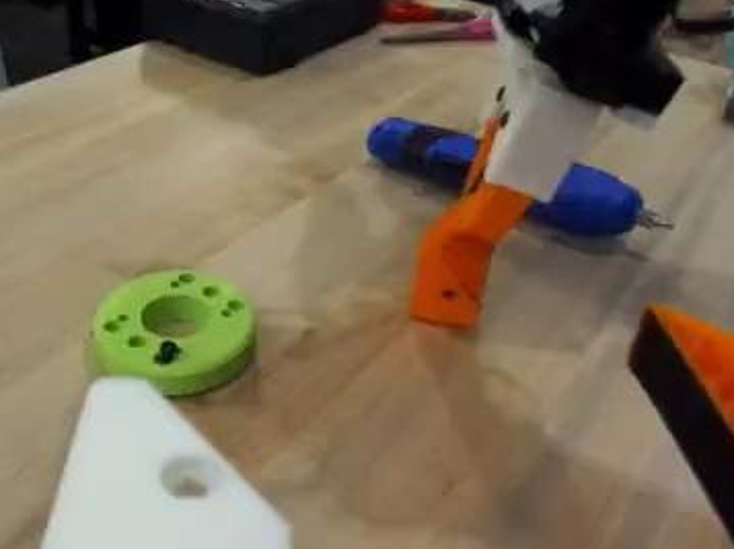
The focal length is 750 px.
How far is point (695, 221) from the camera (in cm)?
56.7
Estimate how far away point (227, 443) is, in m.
0.37
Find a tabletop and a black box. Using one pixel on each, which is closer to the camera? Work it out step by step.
Tabletop: at (377, 383), depth ≈ 40.9 cm
Black box: at (264, 1), depth ≈ 73.3 cm
Compare the depths: 40.9 < 73.3
Closer: tabletop
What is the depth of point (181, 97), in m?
0.69
